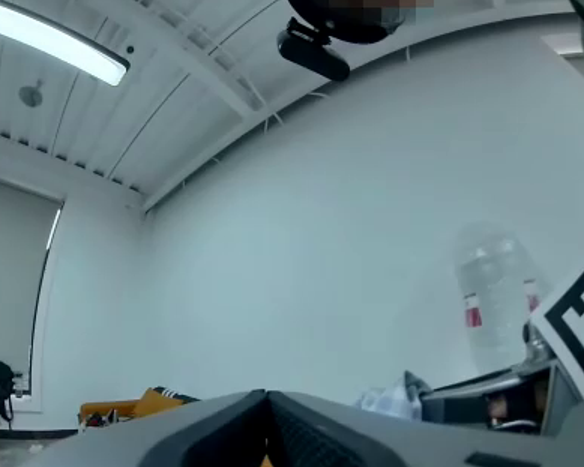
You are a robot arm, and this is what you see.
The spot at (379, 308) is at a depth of 96 cm.
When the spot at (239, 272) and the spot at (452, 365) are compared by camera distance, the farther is the spot at (239, 272).
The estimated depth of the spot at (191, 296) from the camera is 171 cm.
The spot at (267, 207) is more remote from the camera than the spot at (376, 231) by 48 cm.
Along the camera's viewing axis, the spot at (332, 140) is 151 cm out.
